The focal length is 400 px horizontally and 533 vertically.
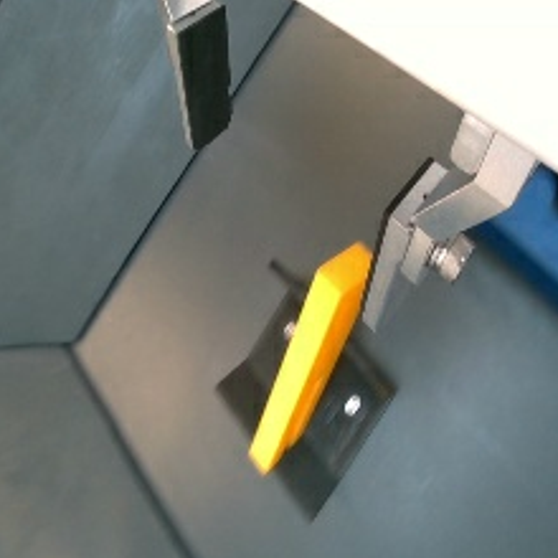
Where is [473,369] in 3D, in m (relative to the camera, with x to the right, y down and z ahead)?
(0.160, 0.056, 0.330)

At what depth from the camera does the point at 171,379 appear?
416mm

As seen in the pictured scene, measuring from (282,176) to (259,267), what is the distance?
0.074 metres

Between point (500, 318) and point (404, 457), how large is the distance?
0.118 m

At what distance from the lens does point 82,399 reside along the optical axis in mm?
434

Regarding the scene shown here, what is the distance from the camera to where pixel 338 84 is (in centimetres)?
40.1

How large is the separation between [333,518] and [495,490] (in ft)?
0.432

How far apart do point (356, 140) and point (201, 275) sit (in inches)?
7.42

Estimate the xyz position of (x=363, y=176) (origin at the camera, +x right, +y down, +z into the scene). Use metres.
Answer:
(0.081, -0.074, 0.381)

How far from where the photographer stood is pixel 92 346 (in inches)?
17.83

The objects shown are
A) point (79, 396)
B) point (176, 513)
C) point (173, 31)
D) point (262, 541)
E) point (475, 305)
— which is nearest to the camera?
point (173, 31)

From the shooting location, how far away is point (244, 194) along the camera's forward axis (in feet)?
1.370

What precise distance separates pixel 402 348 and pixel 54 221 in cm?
36.9

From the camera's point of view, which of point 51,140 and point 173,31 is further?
point 51,140

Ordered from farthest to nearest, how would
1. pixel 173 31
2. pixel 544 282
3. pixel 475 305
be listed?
1. pixel 475 305
2. pixel 544 282
3. pixel 173 31

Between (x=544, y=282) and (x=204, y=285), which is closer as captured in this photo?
(x=544, y=282)

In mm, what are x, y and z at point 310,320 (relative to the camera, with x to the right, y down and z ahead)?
(20, 20, 253)

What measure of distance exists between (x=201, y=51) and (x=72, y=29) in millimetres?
316

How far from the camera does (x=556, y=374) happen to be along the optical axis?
12.28 inches

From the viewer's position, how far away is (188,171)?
17.46 inches

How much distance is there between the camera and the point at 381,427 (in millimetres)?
346

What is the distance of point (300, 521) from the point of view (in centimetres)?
35.6

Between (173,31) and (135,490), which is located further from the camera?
(135,490)
